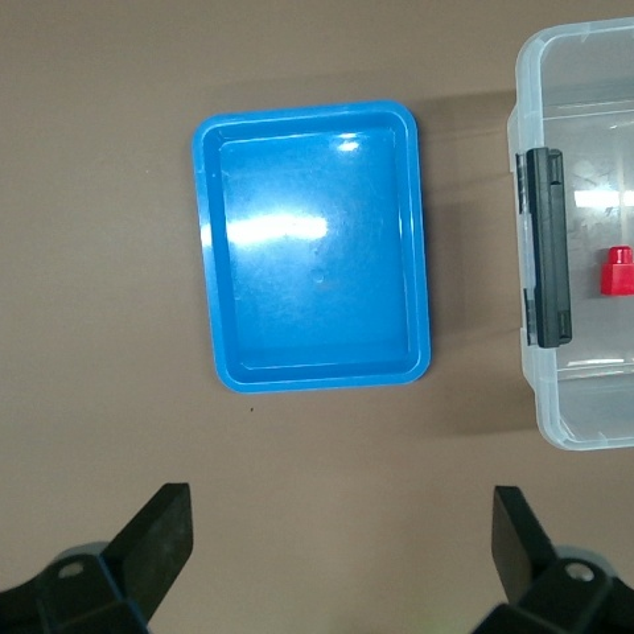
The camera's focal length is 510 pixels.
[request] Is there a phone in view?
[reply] no
